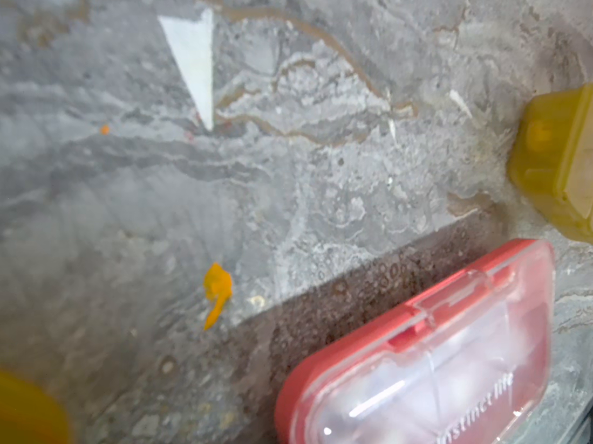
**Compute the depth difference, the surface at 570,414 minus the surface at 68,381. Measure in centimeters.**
The distance from the camera to the surface at 570,414 minus the distance to the surface at 68,381 comes out to 13.2 centimeters.

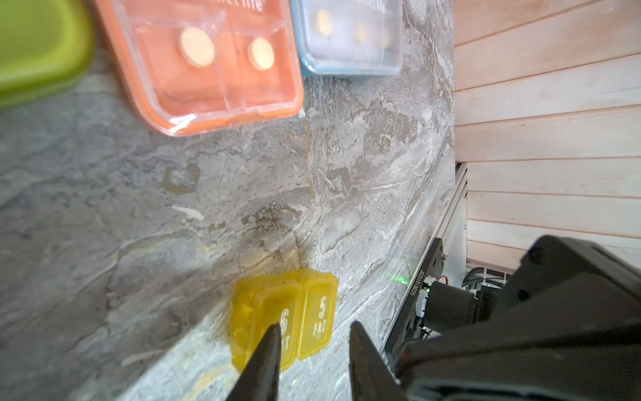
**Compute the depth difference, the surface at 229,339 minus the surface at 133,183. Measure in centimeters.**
The distance from the camera to the surface at 229,339 minus the distance to the surface at 133,183 comes out to 3.2 centimeters.

